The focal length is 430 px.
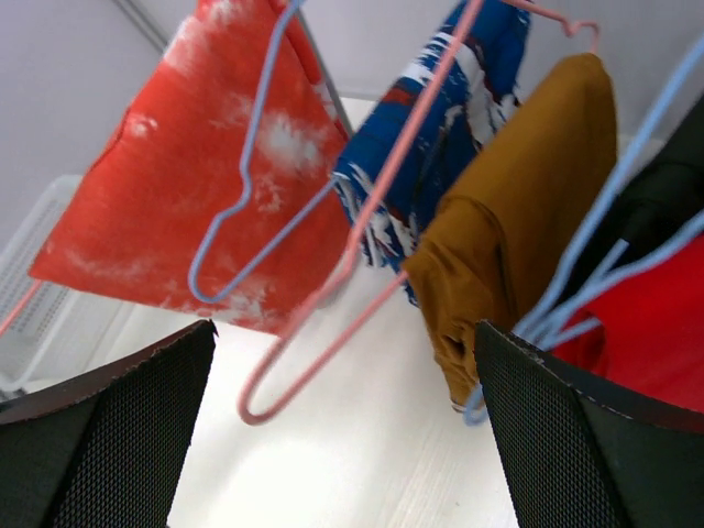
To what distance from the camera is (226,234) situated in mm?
344

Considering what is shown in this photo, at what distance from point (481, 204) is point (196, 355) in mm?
190

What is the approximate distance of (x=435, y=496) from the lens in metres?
0.46

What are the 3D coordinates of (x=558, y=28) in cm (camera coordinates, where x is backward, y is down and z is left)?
(-47.4, -26.6, -22.9)

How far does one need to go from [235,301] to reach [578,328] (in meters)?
0.27

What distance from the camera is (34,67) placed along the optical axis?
0.73m

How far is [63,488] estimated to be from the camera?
71 mm

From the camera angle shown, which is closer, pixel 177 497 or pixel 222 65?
pixel 222 65

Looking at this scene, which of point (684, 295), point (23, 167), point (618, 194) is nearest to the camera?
point (684, 295)

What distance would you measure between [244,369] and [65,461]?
1.834 ft

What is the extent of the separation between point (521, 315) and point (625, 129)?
406mm

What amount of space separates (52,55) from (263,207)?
67.5 centimetres

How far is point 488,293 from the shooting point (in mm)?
244

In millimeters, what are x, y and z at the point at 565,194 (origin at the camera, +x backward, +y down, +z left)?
(-322, -55, -161)

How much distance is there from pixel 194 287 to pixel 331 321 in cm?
28.0

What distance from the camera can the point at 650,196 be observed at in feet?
0.81

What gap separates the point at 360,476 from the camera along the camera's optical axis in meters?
0.50

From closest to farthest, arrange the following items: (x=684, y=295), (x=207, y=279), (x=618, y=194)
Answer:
(x=684, y=295)
(x=618, y=194)
(x=207, y=279)

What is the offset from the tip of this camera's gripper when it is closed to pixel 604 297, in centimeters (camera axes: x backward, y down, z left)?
(-6.9, -0.5, -13.3)

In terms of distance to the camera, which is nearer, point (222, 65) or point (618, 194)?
point (618, 194)

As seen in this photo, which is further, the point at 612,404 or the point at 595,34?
the point at 595,34

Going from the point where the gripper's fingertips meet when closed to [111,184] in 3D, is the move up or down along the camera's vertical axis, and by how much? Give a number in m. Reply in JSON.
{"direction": "up", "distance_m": 0.073}

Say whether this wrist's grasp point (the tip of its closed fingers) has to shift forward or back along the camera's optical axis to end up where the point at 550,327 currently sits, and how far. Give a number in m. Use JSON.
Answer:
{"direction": "forward", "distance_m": 0.073}

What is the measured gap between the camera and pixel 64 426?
0.232 feet

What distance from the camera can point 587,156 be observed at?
34.2 cm

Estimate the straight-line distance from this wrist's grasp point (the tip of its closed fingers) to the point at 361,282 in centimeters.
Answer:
44.8

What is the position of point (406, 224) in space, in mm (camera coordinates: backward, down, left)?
(-418, -41, -53)
